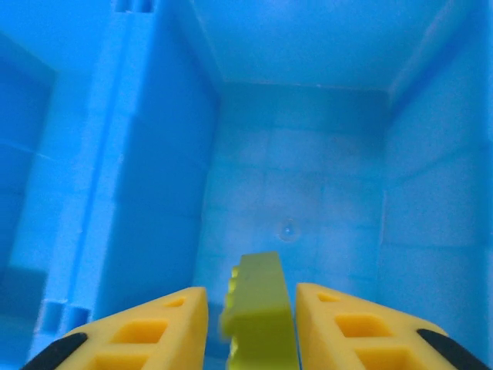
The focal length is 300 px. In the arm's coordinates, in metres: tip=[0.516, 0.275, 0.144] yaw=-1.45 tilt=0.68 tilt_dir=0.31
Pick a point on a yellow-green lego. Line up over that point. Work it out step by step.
Yellow-green lego: at (258, 309)
Going straight down, the gripper lands at: (253, 297)
Error right in the image ≈ 0.003 m
Error up in the image ≈ -0.003 m
Image right, in the arm's axes = (cos(yaw), sin(yaw)) = (cos(-1.45), sin(-1.45)) = (0.121, -0.993)
Image up, in the arm's axes = (-sin(yaw), cos(yaw)) = (0.993, 0.121)
Move = error right × image right + error up × image up = 0.003 × (0.121, -0.993) + (-0.003) × (0.993, 0.121) = (-0.003, -0.003) m
Goal = tip + move = (0.516, 0.275) + (-0.003, -0.003) = (0.513, 0.272) m
Distance to move = √((-0.003)² + (-0.003)²) = 0.004 m
Lined up before the move (within 0.02 m)? 0.004 < 0.02, so yes
